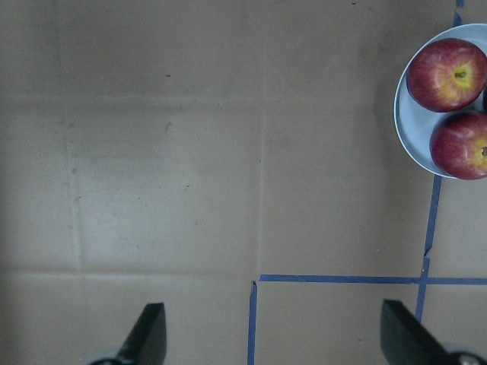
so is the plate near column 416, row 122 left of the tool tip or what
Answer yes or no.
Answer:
no
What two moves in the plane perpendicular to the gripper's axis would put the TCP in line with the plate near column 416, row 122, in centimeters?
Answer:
right 20.1 / up 10.8
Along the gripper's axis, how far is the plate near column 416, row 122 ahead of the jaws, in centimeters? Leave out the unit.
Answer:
28.8
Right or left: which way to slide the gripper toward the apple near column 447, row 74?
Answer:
right
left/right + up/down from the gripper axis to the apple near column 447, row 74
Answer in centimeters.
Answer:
right 19.9 / up 15.2
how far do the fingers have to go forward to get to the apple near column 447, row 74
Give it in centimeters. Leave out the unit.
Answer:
22.1
